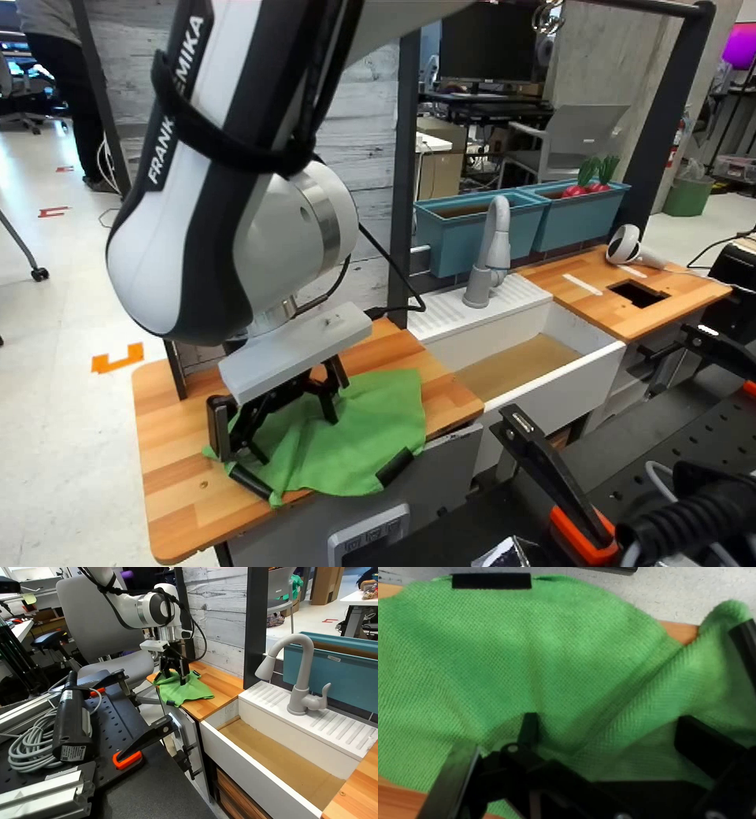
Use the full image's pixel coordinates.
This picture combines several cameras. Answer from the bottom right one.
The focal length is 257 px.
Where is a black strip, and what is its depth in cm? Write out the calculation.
Location: (491, 581)
Opposite edges: (452, 581), (530, 581)
Span in pixels = 530 - 452 = 78 px
Actual span ≈ 4.7 cm
Depth = focal length · actual span / span in pixels = 257 · 4.7 / 78 = 15.5 cm
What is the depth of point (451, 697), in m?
0.155
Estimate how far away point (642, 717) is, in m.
0.142
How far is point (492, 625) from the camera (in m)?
0.150
